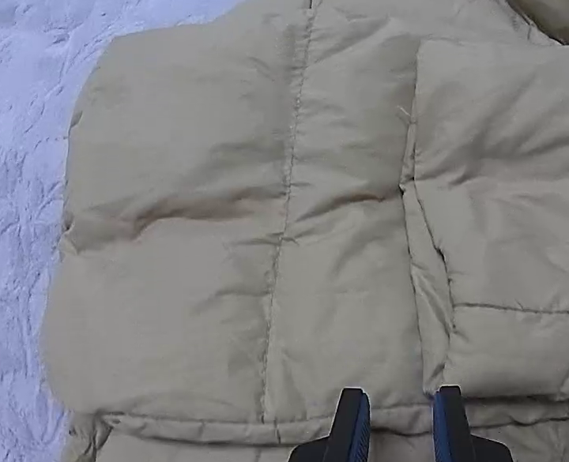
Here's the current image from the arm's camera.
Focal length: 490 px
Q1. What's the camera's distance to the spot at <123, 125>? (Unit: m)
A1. ~0.197 m

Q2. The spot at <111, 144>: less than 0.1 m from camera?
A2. no

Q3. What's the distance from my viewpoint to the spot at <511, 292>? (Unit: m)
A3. ~0.137 m

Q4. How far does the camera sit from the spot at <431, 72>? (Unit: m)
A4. ~0.176 m

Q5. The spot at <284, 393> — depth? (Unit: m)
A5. ~0.151 m

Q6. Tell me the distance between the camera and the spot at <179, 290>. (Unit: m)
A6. ~0.169 m

